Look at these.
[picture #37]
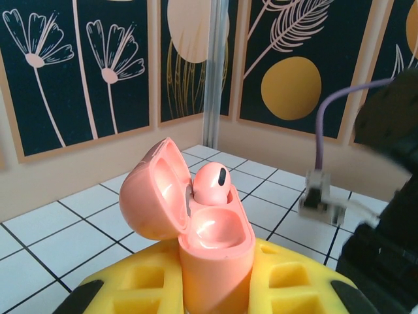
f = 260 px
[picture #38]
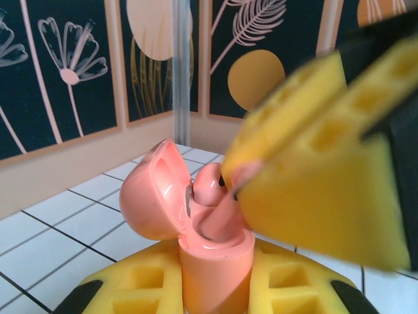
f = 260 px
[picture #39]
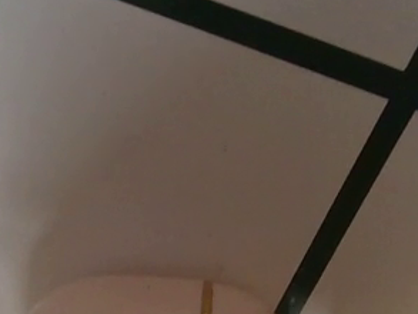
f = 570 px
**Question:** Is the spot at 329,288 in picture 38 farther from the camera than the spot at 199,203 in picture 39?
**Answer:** no

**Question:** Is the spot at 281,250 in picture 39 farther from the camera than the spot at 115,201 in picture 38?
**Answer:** no

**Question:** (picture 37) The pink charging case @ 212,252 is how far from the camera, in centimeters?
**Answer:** 6.5 centimetres

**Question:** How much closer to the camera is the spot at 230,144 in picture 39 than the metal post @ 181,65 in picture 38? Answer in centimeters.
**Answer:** 75.9 centimetres

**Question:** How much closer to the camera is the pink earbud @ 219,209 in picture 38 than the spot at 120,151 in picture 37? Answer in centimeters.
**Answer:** 56.8 centimetres

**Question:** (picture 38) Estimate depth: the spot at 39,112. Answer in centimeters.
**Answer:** 50.4 centimetres

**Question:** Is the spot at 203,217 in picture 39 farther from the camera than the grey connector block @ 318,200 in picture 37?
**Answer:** no

